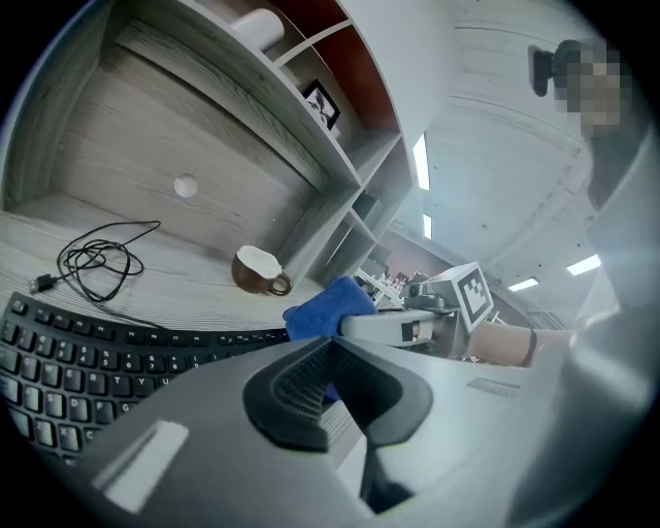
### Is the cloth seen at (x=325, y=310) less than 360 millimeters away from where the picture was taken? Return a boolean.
True

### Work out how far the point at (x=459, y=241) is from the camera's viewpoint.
The point at (x=459, y=241) appears at a camera distance of 3358 millimeters.

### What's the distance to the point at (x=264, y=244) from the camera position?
Along the camera's viewing axis, the point at (x=264, y=244) is 437 millimeters out.

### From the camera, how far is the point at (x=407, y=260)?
The distance from the camera to the point at (x=407, y=260) is 4846 millimeters.

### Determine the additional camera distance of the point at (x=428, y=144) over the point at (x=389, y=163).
The front-to-back separation from the point at (x=389, y=163) back to the point at (x=428, y=144) is 1294 millimeters.

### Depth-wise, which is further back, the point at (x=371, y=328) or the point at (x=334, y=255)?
Comparing the point at (x=371, y=328) with the point at (x=334, y=255), the object at greater depth is the point at (x=334, y=255).

